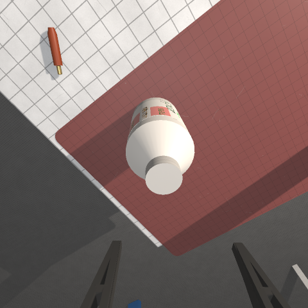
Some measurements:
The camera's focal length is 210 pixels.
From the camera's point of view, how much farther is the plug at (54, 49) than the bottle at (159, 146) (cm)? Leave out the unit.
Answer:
7.3
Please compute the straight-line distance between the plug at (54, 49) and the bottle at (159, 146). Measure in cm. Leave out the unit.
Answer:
18.9
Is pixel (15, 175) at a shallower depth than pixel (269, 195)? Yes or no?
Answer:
No
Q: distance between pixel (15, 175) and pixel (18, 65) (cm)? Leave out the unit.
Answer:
95.6
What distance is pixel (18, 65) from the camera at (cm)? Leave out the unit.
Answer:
26.9
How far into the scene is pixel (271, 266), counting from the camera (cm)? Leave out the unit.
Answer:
142.6
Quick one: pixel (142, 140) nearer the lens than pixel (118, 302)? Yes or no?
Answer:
Yes
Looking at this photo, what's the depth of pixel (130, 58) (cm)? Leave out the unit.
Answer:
27.0
